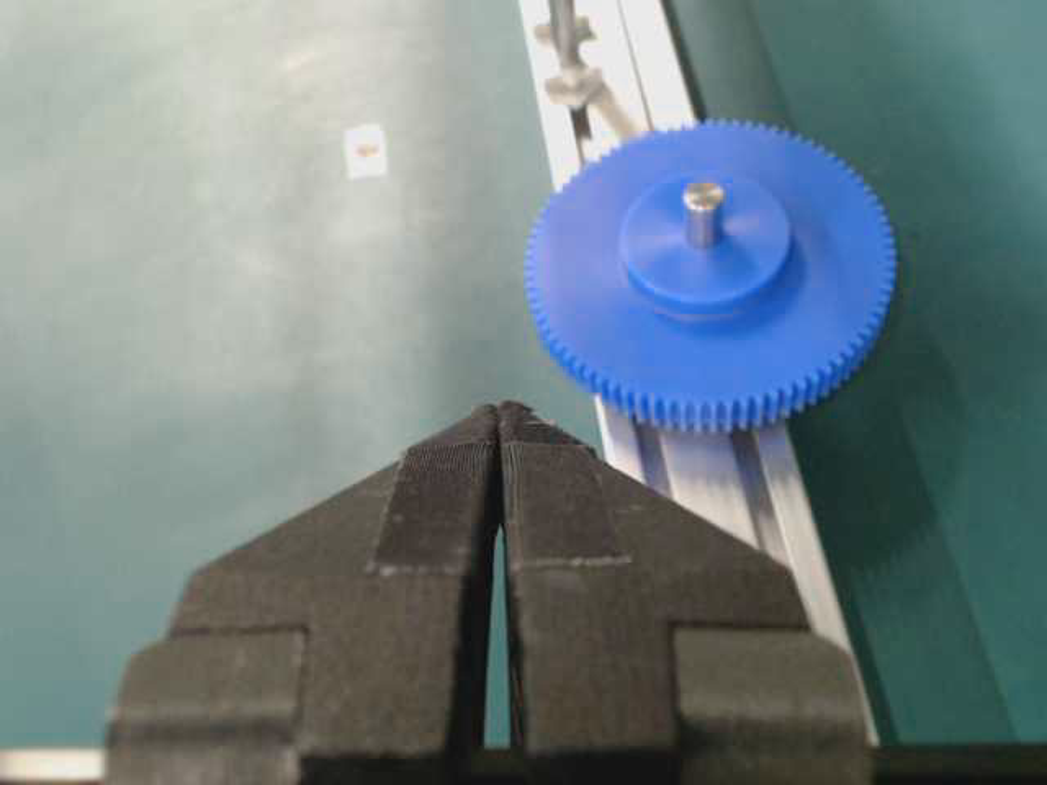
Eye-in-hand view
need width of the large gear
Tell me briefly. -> Measured across, the large gear comes to 11.6 cm.
